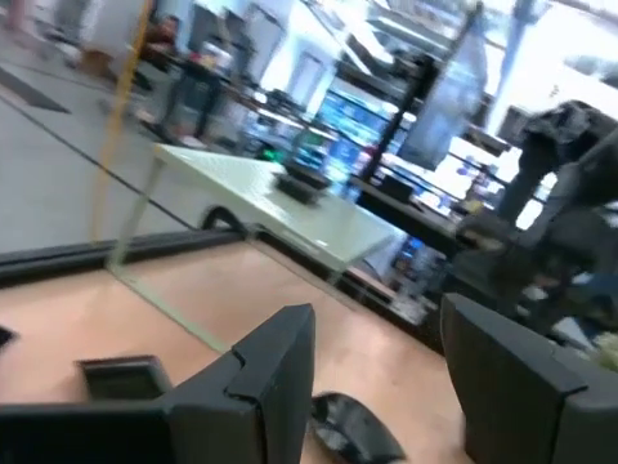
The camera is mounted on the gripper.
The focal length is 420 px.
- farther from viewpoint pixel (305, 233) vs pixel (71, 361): pixel (305, 233)
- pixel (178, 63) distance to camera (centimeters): 428
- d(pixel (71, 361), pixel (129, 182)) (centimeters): 312
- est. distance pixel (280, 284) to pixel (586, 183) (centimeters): 43
